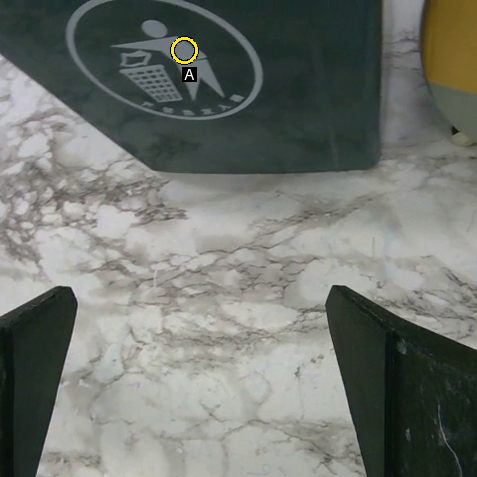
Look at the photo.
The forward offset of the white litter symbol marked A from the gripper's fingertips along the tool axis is 183 millimetres.
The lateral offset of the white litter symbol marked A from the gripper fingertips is 12 millimetres to the left.
